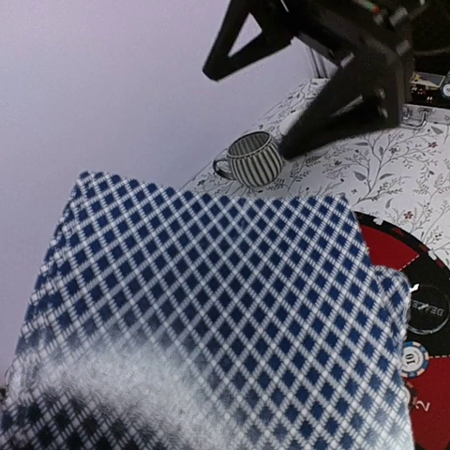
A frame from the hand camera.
Q: The bowed blue-backed playing card seen at <196, 321>: does the gripper go up or down in its camera picture to point straight at it?
A: up
Q: The gripper needs to line up with the bowed blue-backed playing card seen at <196, 321>; what side-to-side move does that take? Answer in cm.
A: left 0.7 cm
